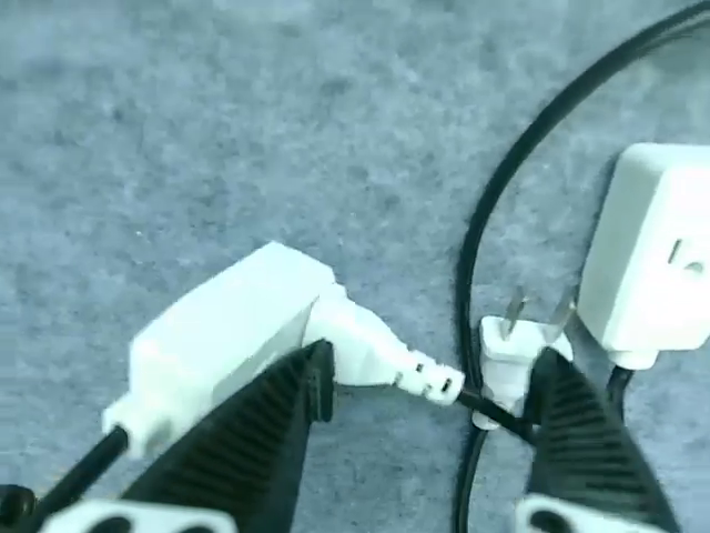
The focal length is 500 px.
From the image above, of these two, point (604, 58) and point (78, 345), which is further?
point (78, 345)

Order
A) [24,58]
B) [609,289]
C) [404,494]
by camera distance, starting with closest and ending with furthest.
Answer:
[24,58], [609,289], [404,494]

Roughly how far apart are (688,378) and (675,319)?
2.00 inches

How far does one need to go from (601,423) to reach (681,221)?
4.2 centimetres

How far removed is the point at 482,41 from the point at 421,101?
0.01 meters

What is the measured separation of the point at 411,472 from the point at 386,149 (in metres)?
0.11

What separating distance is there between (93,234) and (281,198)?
41 mm

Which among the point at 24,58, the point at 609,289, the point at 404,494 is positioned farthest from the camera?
the point at 404,494

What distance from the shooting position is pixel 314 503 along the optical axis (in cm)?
16.9

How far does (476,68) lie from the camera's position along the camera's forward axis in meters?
0.09

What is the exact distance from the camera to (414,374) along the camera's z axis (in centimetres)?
12.2

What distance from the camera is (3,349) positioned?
12.3 cm

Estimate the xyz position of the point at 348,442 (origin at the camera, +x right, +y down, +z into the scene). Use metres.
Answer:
(-0.006, 0.053, 0.152)

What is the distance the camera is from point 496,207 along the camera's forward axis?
0.11 meters

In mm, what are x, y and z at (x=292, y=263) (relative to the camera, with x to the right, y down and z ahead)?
(-17, -1, 115)

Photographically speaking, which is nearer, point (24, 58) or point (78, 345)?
point (24, 58)

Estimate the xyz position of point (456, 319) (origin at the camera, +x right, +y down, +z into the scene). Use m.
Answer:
(0.023, 0.013, 0.128)

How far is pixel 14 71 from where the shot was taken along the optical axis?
0.09 meters

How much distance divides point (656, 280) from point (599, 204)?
2.0cm

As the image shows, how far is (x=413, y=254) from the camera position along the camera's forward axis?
0.12 m

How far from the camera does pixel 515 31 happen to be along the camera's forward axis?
91 millimetres

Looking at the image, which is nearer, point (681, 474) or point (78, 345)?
point (78, 345)

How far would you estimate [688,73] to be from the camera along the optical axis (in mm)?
98
